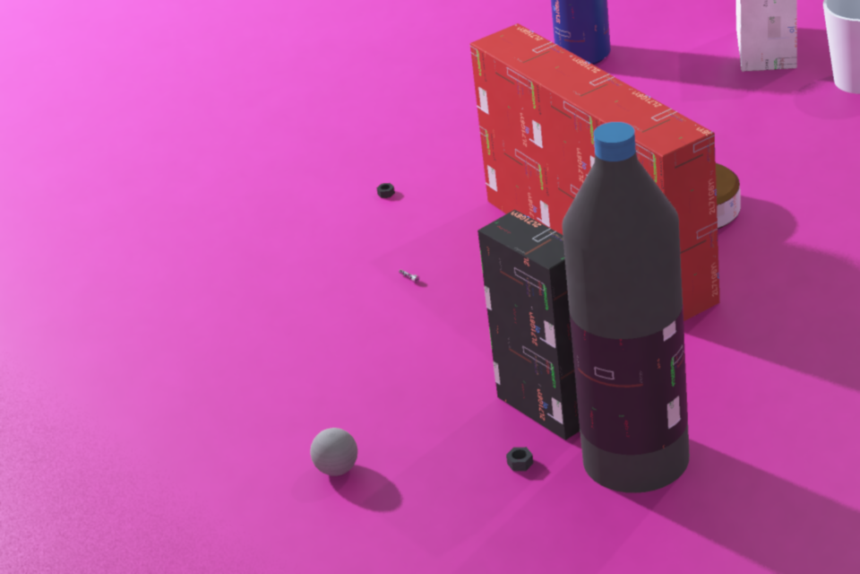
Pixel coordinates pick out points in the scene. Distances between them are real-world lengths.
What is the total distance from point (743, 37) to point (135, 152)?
677 mm

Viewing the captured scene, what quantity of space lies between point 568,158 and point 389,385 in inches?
10.56

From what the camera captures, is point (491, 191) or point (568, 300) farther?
point (491, 191)

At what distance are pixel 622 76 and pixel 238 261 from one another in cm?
50.3

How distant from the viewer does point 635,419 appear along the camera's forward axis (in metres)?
1.466

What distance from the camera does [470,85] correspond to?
209.8 cm

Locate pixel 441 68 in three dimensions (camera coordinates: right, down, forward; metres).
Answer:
(0.013, -0.250, 2.139)

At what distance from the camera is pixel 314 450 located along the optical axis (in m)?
1.552

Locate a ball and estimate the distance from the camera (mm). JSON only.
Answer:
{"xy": [334, 451], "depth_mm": 1544}

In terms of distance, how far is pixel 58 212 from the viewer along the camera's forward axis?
1.975 meters

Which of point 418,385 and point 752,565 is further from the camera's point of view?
point 418,385

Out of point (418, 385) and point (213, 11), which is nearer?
point (418, 385)

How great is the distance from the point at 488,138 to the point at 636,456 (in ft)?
1.511

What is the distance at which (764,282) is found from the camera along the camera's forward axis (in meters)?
1.725

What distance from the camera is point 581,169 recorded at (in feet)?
5.599

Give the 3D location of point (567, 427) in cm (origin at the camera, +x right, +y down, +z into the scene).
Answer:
(11.5, 11.7, 156.6)

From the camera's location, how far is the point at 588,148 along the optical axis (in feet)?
5.517

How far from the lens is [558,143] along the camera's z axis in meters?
1.723
